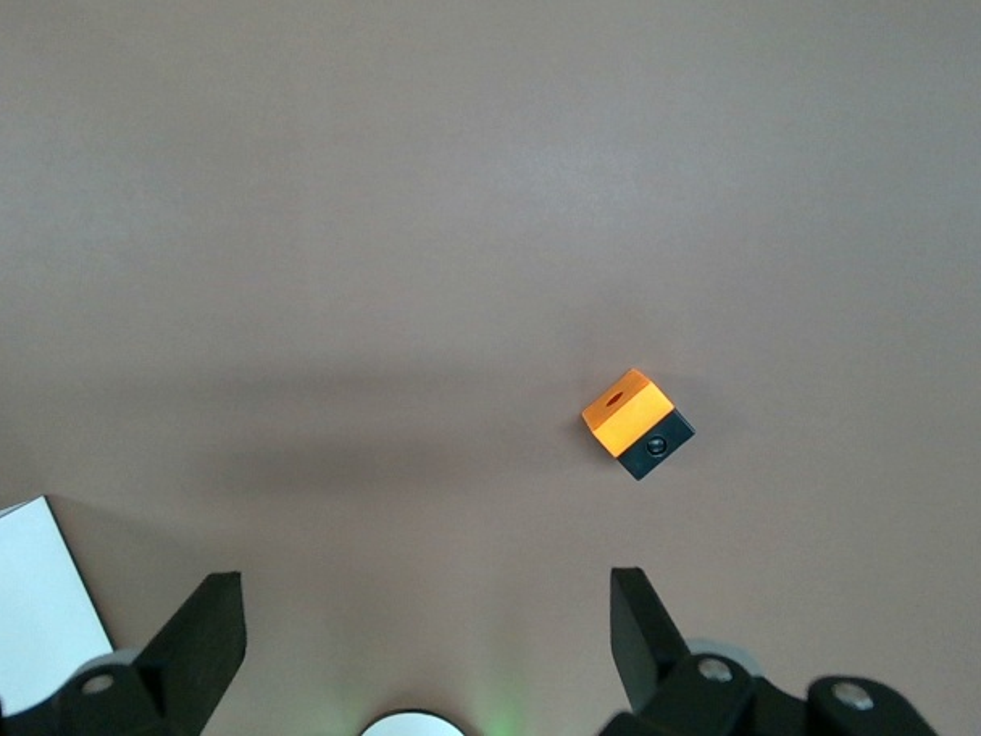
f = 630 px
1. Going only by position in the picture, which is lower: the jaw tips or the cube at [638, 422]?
The jaw tips are lower in the picture.
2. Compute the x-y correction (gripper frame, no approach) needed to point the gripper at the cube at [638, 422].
The gripper should go 16.9 cm to the right and 5.1 cm down.
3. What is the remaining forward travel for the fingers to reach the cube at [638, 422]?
Roughly 39.9 cm ahead of the tips.
